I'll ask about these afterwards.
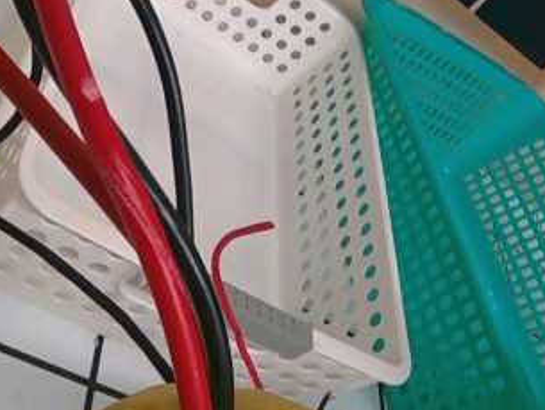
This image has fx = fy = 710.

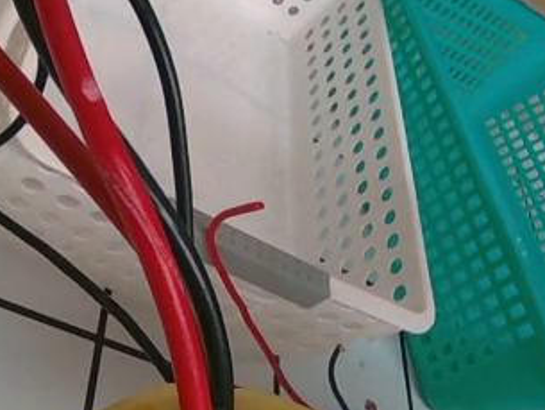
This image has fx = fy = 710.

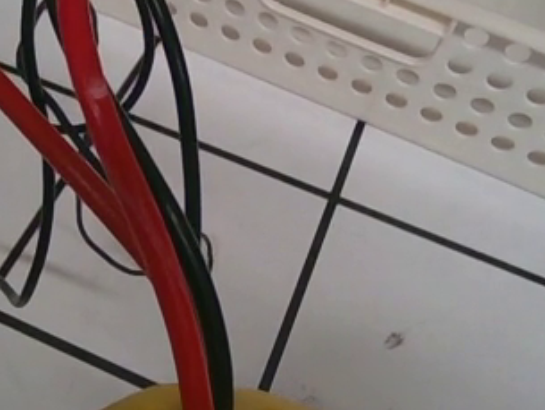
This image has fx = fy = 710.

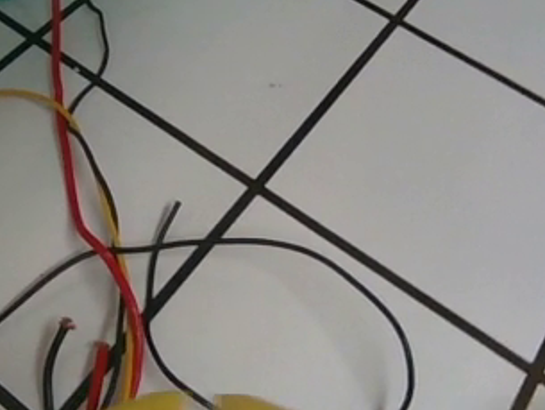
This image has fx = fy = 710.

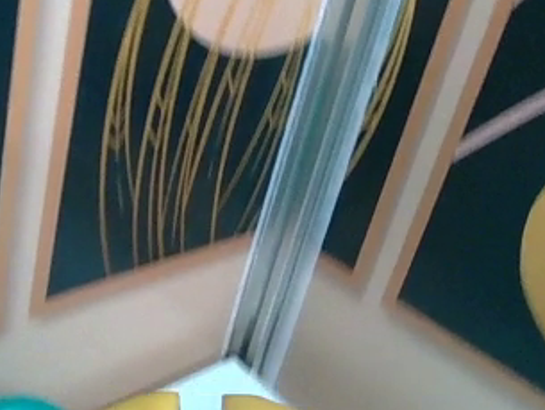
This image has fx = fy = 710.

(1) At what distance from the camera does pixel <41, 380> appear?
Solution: About 481 mm.
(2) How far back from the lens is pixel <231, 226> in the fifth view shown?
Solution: About 574 mm.
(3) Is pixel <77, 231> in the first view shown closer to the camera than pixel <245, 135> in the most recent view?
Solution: Yep.
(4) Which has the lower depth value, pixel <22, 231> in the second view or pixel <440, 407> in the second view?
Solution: Pixel <22, 231> in the second view.
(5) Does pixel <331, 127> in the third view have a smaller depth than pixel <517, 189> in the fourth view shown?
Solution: Nope.
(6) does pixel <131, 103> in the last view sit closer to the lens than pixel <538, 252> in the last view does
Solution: Yep.
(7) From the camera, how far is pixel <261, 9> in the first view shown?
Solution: About 510 mm.
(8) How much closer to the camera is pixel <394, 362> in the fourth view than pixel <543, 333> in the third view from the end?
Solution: 60 mm.
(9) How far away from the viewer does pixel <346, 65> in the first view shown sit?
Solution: About 509 mm.
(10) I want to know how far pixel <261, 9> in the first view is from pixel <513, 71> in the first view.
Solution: About 311 mm.
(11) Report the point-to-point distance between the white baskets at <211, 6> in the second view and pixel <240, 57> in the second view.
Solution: About 44 mm.
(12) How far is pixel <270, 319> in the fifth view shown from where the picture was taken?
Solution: About 641 mm.
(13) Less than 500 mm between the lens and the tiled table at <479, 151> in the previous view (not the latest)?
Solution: Yep.
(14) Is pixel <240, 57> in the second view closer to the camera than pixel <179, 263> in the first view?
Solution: Nope.
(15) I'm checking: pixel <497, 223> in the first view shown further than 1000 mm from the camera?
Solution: Nope.
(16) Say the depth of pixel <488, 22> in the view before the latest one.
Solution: About 292 mm.
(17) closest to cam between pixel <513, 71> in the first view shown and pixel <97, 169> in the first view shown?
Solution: Pixel <97, 169> in the first view shown.
